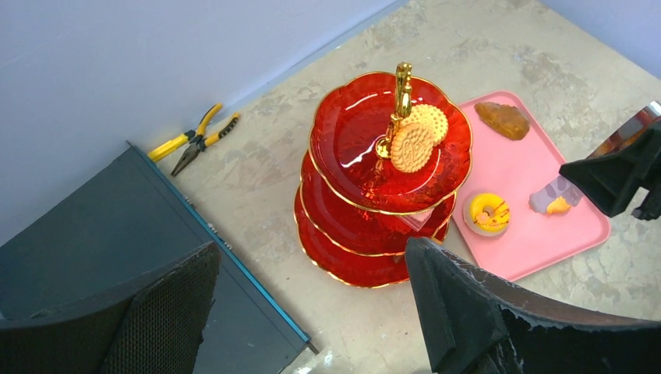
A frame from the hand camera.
1. Of two statements, 'the yellow donut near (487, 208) is left of the centre' and 'the yellow donut is right of the centre', which is false, the second or the first?
The first.
2. If the camera may only move in a straight line, which of the golden-orange biscuit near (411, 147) or the yellow donut is the shorter trip to bump?
The golden-orange biscuit.
3. Suppose the yellow donut and the golden-orange biscuit were shifted, keeping their distances from the camera, so it looked straight through both. Which would be at the back, the golden-orange biscuit or the yellow donut?
The yellow donut.
4. Pushing it away from the image centre, which direction does the yellow donut go: left or right?
Right.
5. Viewing the camera frame through a mirror by mistake, on which side of the gripper would the golden-orange biscuit seem to be, left or right?
Left.
